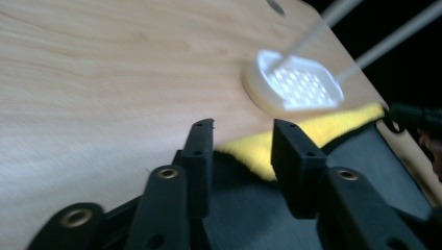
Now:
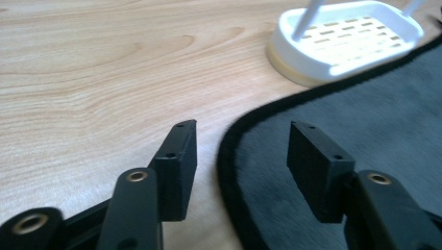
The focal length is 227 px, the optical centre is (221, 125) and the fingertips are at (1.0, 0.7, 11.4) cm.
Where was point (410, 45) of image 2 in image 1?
[333, 103]
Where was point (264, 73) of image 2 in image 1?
[237, 91]
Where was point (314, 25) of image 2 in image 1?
[278, 67]
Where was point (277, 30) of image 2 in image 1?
[255, 63]
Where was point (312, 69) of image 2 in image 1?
[272, 100]
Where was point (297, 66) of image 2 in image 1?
[263, 94]
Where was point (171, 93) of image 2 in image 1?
[166, 85]
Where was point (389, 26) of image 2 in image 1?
[324, 85]
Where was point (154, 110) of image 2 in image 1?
[151, 95]
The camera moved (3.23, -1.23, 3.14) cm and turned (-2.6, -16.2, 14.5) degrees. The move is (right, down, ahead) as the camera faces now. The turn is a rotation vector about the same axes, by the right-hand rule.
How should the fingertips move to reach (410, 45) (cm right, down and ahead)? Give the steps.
Match in image 1: (333, 103)
Lens distortion: small
Corrected for the turn = (333, 103) rotated by (2.6, 16.2, -14.5) degrees = (416, 44)
Shift in x = 416 - 410 = 6 px, too small to triangulate
Depth ~ 21.6 cm
Right of the camera ~ 18.2 cm
Down from the camera ~ -7.7 cm
Offset = (right, down, depth) - fingertips = (18.2, -7.7, 21.6) - (1.0, 0.7, 11.4) = (17.2, -8.4, 10.2) cm
Between the fingers? no
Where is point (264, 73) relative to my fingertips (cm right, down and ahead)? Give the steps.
Match in image 1: (237, 91)
Lens distortion: small
Corrected for the turn = (237, 91) rotated by (2.6, 16.2, -14.5) degrees = (293, 67)
Shift in x = 293 - 264 = 29 px
Pixels from centre = 293 - 221 = 72 px
Depth = (focal length * move right - pixels from centre * move ahead) / shift = (227 * 3.23 - 72 * 3.14) / 29 = (733.21 - 226.08) / 29 = 507.13 / 29 = 17.5 cm
Right of the camera = (x - centre x) * depth / focal length = (264 - 221) * 17.5 / 227 = 3.3 cm
Down from the camera = (y - centre y) * depth / focal length = (73 - 125) * 17.5 / 227 = -4.0 cm
Offset = (right, down, depth) - fingertips = (3.3, -4.0, 17.5) - (1.0, 0.7, 11.4) = (2.3, -4.7, 6.1) cm
Between the fingers? no
